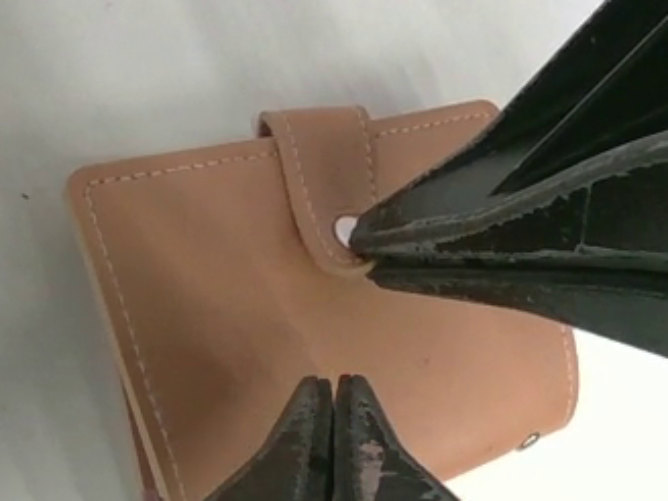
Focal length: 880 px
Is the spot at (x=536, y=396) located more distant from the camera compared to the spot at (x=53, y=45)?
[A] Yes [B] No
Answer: A
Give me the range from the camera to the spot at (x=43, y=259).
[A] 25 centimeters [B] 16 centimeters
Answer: B
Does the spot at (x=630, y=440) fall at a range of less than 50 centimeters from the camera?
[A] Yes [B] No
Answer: A
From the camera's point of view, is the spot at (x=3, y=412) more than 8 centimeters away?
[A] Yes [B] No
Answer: A
